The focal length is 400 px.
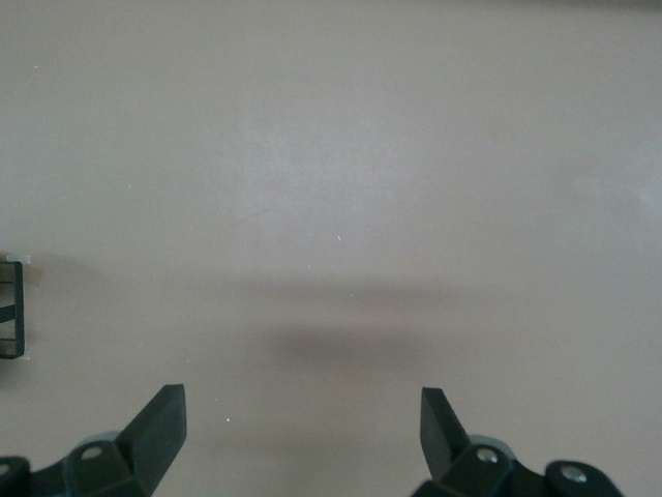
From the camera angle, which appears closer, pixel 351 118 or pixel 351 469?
pixel 351 118

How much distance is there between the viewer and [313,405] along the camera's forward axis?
0.562 meters

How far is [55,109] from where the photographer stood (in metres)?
0.521

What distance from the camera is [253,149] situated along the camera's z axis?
530 mm

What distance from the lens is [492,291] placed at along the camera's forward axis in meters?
0.552

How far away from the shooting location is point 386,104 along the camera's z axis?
1.734ft

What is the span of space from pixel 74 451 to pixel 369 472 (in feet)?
1.786

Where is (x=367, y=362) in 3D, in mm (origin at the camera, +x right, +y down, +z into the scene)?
(47, 157, 558)

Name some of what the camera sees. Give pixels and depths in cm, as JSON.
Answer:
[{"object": "rack", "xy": [11, 311], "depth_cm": 52.4}]

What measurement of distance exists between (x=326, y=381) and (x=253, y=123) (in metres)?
0.364

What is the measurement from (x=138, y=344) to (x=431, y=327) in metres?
0.407

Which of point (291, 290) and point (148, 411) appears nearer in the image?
point (148, 411)

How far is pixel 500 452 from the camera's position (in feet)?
0.349

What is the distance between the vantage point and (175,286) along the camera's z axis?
54.4cm

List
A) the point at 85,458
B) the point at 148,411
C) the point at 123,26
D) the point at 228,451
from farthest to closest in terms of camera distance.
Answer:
the point at 228,451 → the point at 123,26 → the point at 148,411 → the point at 85,458

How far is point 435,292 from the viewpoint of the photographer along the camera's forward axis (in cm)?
55.1

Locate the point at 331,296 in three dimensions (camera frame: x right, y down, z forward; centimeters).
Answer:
(-0.3, 6.4, 54.9)

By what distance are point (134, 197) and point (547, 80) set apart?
1.881ft
